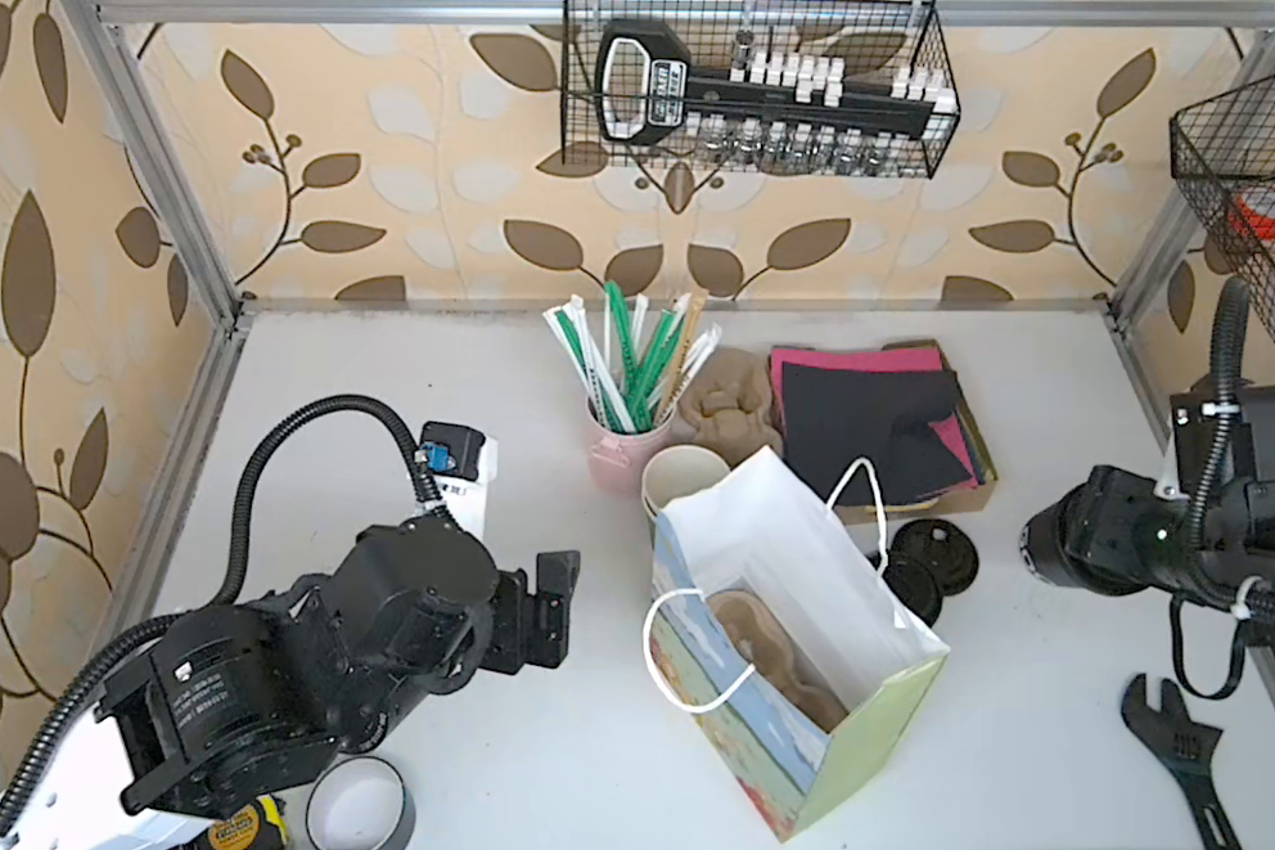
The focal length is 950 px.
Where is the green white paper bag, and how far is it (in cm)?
(802, 657), 87.6 cm
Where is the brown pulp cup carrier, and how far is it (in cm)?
(762, 638), 90.5 cm
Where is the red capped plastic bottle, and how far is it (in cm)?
(1260, 211), 88.9 cm
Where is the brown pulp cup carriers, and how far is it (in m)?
(730, 413), 1.048 m
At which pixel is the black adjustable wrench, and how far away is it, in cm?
(1188, 746), 85.8 cm
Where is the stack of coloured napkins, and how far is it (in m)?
(860, 426), 1.019 m
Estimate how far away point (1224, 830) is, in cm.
81.9
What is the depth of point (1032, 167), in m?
1.10
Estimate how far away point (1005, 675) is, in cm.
93.3
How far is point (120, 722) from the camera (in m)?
0.42
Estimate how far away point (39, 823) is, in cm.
40.6
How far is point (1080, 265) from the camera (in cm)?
121.1
